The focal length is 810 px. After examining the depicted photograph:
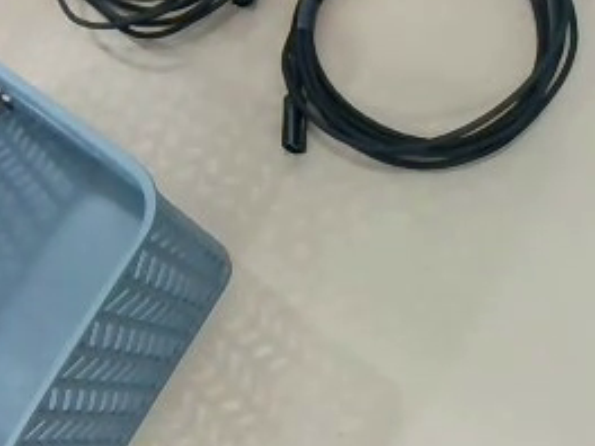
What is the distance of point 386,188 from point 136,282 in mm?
155

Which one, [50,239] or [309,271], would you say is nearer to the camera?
[309,271]

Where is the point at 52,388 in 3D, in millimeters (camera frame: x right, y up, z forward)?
(-106, -70, 335)

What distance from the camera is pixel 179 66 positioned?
492 mm

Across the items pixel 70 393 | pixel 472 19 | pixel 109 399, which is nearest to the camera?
pixel 70 393

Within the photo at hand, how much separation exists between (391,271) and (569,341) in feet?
0.332

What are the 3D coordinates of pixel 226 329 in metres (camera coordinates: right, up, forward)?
(-0.040, -0.059, 0.446)

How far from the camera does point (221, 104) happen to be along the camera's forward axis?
1.569 feet

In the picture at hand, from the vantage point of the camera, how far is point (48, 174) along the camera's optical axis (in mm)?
496

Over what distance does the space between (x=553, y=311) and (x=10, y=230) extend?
32.9 centimetres

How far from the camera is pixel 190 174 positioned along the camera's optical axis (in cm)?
47.3

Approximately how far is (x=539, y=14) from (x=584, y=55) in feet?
0.113

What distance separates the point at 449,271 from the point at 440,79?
11.0cm

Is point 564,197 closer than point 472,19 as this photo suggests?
Yes

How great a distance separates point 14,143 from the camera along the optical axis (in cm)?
50.8

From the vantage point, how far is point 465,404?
0.405m

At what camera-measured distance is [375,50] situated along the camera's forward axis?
1.515 feet

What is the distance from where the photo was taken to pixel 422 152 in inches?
16.82

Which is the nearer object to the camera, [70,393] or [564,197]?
[70,393]

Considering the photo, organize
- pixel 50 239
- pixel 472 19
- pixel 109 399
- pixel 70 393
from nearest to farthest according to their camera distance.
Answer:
pixel 70 393
pixel 109 399
pixel 472 19
pixel 50 239

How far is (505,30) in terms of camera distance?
1.460 feet

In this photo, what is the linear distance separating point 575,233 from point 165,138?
0.799 ft

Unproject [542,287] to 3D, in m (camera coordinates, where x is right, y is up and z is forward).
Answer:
(0.127, -0.034, 0.408)
